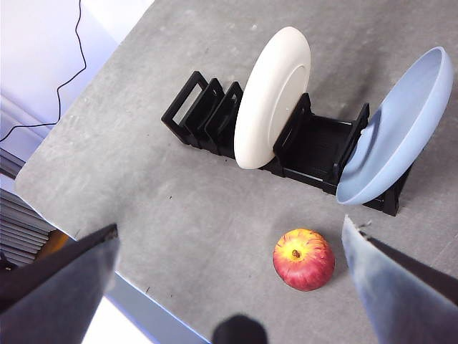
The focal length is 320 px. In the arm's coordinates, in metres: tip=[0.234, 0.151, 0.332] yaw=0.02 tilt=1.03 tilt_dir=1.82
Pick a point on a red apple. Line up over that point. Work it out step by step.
Red apple: pixel (304, 259)
Going straight down, the gripper lands at: (330, 343)
Gap right in the picture ≈ -0.007 m
Gap up in the picture ≈ 0.078 m
Picture right, in the arm's axes = (cos(yaw), sin(yaw)) = (cos(0.02), sin(0.02)) = (1.000, 0.020)
Picture up, in the arm's axes = (-sin(yaw), cos(yaw)) = (-0.020, 1.000)
Move = gap right · picture right + gap up · picture up = -0.007 · (1.000, 0.020) + 0.078 · (-0.020, 1.000) = (-0.009, 0.078) m
Target = tip + move = (0.234, 0.151) + (-0.009, 0.078) = (0.225, 0.229) m
Length of the move = √((-0.009)² + 0.078²) = 0.079 m
Lined up before the move (within 0.02 m)? 0.079 ≥ 0.02, so no
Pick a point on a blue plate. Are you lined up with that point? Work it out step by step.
Blue plate: pixel (393, 137)
Going straight down, the gripper lands at: (330, 343)
Gap right in the picture ≈ 0.123 m
Gap up in the picture ≈ 0.217 m
Picture right, in the arm's axes = (cos(yaw), sin(yaw)) = (cos(0.02), sin(0.02)) = (1.000, 0.020)
Picture up, in the arm's axes = (-sin(yaw), cos(yaw)) = (-0.020, 1.000)
Move = gap right · picture right + gap up · picture up = 0.123 · (1.000, 0.020) + 0.217 · (-0.020, 1.000) = (0.119, 0.219) m
Target = tip + move = (0.234, 0.151) + (0.119, 0.219) = (0.353, 0.370) m
Length of the move = √(0.119² + 0.219²) = 0.249 m
Lined up (within 0.02 m)? 0.249 ≥ 0.02, so no
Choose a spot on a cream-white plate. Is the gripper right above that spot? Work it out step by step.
Cream-white plate: pixel (272, 97)
Going straight down, the gripper lands at: (330, 343)
Gap right in the picture ≈ -0.004 m
Gap up in the picture ≈ 0.229 m
Picture right, in the arm's axes = (cos(yaw), sin(yaw)) = (cos(0.02), sin(0.02)) = (1.000, 0.020)
Picture up, in the arm's axes = (-sin(yaw), cos(yaw)) = (-0.020, 1.000)
Move = gap right · picture right + gap up · picture up = -0.004 · (1.000, 0.020) + 0.229 · (-0.020, 1.000) = (-0.009, 0.229) m
Target = tip + move = (0.234, 0.151) + (-0.009, 0.229) = (0.225, 0.380) m
Length of the move = √((-0.009)² + 0.229²) = 0.229 m
Lined up (within 0.02 m)? 0.229 ≥ 0.02, so no
